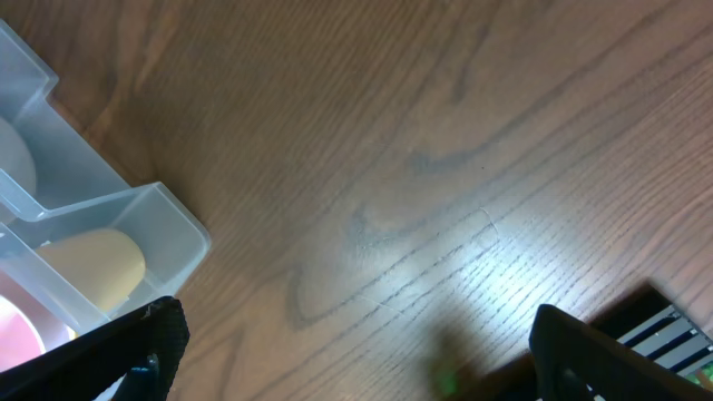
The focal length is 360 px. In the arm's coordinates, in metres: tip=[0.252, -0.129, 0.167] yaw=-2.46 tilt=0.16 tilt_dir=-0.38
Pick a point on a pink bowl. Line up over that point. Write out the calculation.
Pink bowl: at (20, 343)
Spot straight below the gripper: (374, 178)
Gap right in the picture ≈ -0.197 m
Gap up in the picture ≈ -0.077 m
Picture right, in the arm's axes = (cos(yaw), sin(yaw)) = (cos(-2.46), sin(-2.46)) = (-0.777, -0.630)
Picture up, in the arm's axes = (-sin(yaw), cos(yaw)) = (0.630, -0.777)
Move = gap right × picture right + gap up × picture up = -0.197 × (-0.777, -0.630) + (-0.077) × (0.630, -0.777) = (0.105, 0.184) m
Target = tip + move = (0.252, -0.129) + (0.105, 0.184) = (0.357, 0.055) m
Length of the move = √(0.105² + 0.184²) = 0.212 m
Lined up already (within 0.02 m)? 0.212 ≥ 0.02, so no
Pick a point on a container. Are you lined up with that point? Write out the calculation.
Container: at (80, 201)
Spot straight below the gripper: (374, 178)
Gap right in the picture ≈ -0.242 m
Gap up in the picture ≈ -0.025 m
Picture right, in the arm's axes = (cos(yaw), sin(yaw)) = (cos(-2.46), sin(-2.46)) = (-0.777, -0.630)
Picture up, in the arm's axes = (-sin(yaw), cos(yaw)) = (0.630, -0.777)
Move = gap right × picture right + gap up × picture up = -0.242 × (-0.777, -0.630) + (-0.025) × (0.630, -0.777) = (0.172, 0.172) m
Target = tip + move = (0.252, -0.129) + (0.172, 0.172) = (0.424, 0.043) m
Length of the move = √(0.172² + 0.172²) = 0.243 m
Lined up (within 0.02 m)? 0.243 ≥ 0.02, so no
